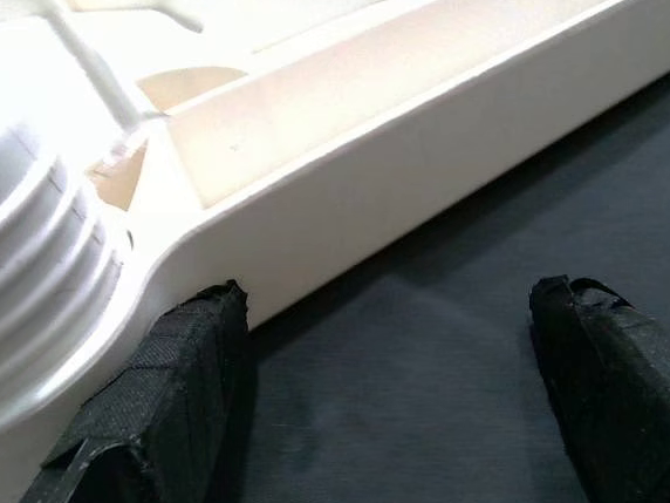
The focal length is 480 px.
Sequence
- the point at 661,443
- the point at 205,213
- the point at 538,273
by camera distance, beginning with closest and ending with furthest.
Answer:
the point at 661,443 < the point at 205,213 < the point at 538,273

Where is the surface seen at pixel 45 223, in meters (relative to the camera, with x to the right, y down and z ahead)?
(-0.040, -0.004, 0.065)

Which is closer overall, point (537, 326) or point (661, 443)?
point (661, 443)

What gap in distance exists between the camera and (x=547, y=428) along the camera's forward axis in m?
0.092

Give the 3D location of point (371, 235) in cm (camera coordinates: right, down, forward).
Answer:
(0.9, -0.4, 11.1)

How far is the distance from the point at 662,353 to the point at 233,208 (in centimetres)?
7.1

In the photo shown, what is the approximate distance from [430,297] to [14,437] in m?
0.089

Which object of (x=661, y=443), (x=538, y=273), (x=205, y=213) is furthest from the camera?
(x=538, y=273)

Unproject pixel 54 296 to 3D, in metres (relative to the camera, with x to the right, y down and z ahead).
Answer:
(-0.040, 0.006, 0.067)

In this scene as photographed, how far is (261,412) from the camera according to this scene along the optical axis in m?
0.104

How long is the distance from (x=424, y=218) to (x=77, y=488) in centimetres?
9.2

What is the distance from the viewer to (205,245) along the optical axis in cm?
8.6

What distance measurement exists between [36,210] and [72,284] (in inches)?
0.46

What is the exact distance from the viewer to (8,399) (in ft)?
0.220

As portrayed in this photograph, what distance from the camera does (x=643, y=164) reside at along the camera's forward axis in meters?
0.146

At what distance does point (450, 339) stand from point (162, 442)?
0.229ft

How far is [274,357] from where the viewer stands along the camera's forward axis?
0.113 metres

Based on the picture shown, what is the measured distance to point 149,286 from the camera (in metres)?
0.081

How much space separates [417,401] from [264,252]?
4.6cm

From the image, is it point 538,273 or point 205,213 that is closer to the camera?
point 205,213

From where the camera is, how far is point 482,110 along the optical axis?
108 millimetres

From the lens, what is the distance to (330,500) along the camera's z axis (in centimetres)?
8.8

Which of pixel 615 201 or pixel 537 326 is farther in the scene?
pixel 615 201
